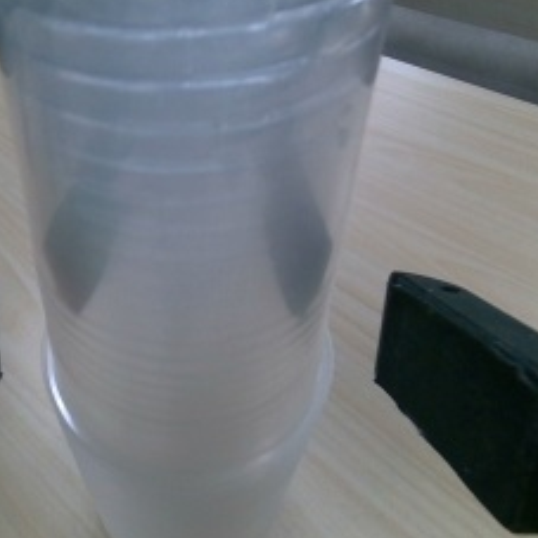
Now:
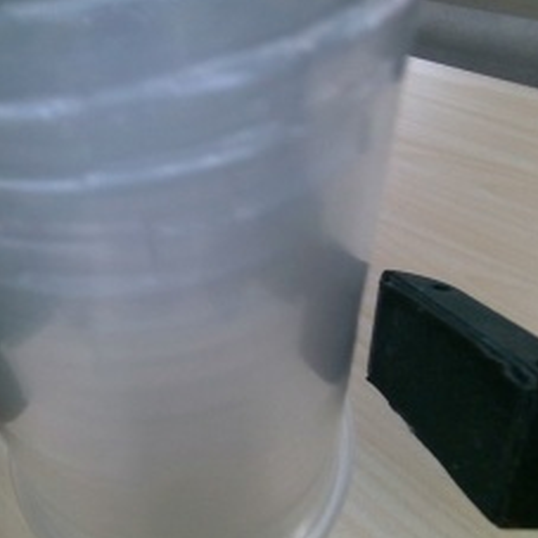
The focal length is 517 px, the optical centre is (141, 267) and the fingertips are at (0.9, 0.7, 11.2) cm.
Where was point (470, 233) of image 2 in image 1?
[440, 222]
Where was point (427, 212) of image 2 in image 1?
[403, 201]
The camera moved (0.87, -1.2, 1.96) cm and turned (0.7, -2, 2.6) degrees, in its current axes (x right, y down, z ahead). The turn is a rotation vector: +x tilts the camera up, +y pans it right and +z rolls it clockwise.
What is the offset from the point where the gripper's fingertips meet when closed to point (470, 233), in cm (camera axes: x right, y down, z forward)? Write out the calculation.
In image 1: (440, 222)
Lens distortion: small
With the camera's turn undone = (440, 222) rotated by (-0.7, 2, -2.6) degrees = (462, 213)
Shift in y = 213 − 233 = -20 px
Pixels from centre = 213 − 267 = -54 px
Depth = (focal length × move down − pixels from centre × move ahead) / shift = (517 × (-1.2) − (-54) × 1.96) / (-20) = (-620.4 − (-105.84)) / (-20) = -514.56 / (-20) = 25.7 cm
Right of the camera = (x − centre x) × depth / focal length = (470 − 141) × 25.7 / 517 = 16.4 cm
Down from the camera = (y − centre y) × depth / focal length = (233 − 267) × 25.7 / 517 = -1.7 cm
Offset = (right, down, depth) − fingertips = (16.4, -1.7, 25.7) − (0.9, 0.7, 11.2) = (15.5, -2.4, 14.5) cm
If I closed now, would that point be between the fingertips? no
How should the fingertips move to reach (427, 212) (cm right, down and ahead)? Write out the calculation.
In image 1: (403, 201)
Lens distortion: small
With the camera's turn undone = (403, 201) rotated by (-0.7, 2, -2.6) degrees = (422, 194)
Shift in y = 194 − 212 = -18 px
Pixels from centre = 194 − 267 = -73 px
Depth = (focal length × move down − pixels from centre × move ahead) / shift = (517 × (-1.2) − (-73) × 1.96) / (-18) = (-620.4 − (-143.08)) / (-18) = -477.32 / (-18) = 26.5 cm
Right of the camera = (x − centre x) × depth / focal length = (427 − 141) × 26.5 / 517 = 14.7 cm
Down from the camera = (y − centre y) × depth / focal length = (212 − 267) × 26.5 / 517 = -2.8 cm
Offset = (right, down, depth) − fingertips = (14.7, -2.8, 26.5) − (0.9, 0.7, 11.2) = (13.8, -3.5, 15.3) cm
If I closed now, would that point be between the fingertips? no
